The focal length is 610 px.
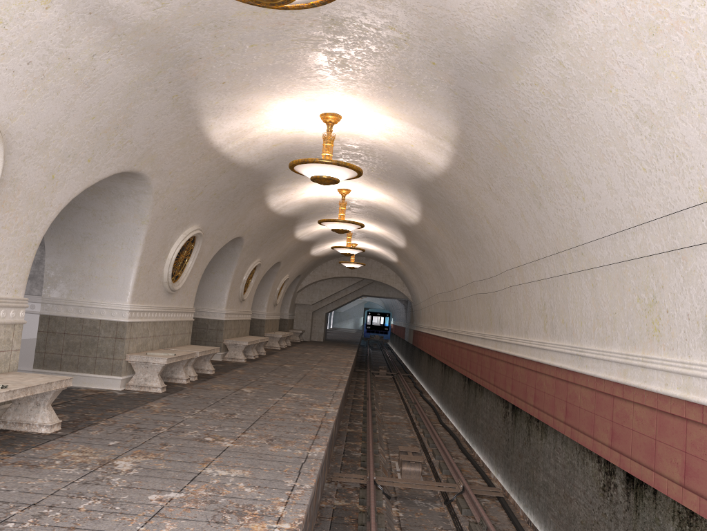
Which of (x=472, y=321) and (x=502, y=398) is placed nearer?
(x=502, y=398)

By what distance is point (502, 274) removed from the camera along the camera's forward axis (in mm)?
9198

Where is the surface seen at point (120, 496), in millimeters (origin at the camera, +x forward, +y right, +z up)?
(4109, -1564, -1545)

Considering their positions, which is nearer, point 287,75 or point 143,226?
point 287,75

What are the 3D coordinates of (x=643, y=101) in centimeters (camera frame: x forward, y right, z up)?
(386, 183, 103)

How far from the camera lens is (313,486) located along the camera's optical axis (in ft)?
15.5

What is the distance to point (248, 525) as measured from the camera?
3.77 meters

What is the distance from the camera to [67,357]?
880 cm

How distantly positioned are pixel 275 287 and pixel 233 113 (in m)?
14.0

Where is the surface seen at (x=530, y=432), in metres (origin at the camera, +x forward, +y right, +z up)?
(7.99, 2.31, -2.18)

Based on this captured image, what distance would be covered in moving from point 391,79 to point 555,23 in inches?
108

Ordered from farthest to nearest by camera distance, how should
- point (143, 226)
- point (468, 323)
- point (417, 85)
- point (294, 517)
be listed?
point (468, 323), point (143, 226), point (417, 85), point (294, 517)

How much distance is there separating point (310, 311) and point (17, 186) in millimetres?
23627

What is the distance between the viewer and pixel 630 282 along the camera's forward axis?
4888 millimetres

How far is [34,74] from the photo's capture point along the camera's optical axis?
4849 mm

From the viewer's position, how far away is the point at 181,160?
26.7 ft

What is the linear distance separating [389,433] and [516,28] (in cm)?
1039

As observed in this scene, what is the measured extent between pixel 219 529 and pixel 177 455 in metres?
1.84

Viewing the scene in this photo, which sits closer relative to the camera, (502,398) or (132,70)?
(132,70)

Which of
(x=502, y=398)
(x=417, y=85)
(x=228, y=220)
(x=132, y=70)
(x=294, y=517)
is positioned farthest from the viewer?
(x=228, y=220)

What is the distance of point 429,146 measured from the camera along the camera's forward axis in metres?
8.28

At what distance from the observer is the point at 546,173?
5.90 m

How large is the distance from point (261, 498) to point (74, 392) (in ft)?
16.3
